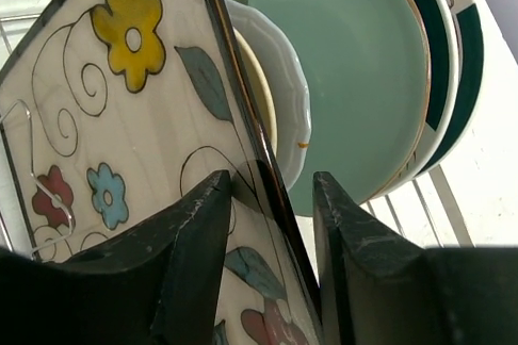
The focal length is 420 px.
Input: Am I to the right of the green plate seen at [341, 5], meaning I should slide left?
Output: No
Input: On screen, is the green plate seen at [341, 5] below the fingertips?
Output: No
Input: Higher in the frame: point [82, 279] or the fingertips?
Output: The fingertips
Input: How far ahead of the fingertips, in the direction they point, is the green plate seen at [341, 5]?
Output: 14.4cm
